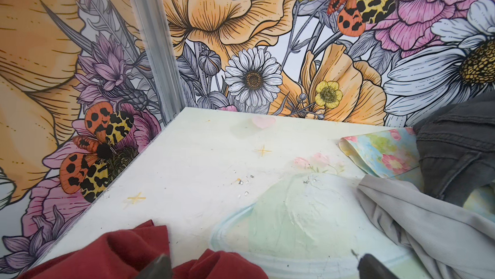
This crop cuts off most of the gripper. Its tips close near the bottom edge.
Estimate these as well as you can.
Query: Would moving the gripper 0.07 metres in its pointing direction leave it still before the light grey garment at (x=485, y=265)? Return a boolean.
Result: false
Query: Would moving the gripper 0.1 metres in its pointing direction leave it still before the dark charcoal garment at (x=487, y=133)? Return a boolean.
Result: true
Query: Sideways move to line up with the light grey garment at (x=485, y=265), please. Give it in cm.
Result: right: 19.2 centimetres
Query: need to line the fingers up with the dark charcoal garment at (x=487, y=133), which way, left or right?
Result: right
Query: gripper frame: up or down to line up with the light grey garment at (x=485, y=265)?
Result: down
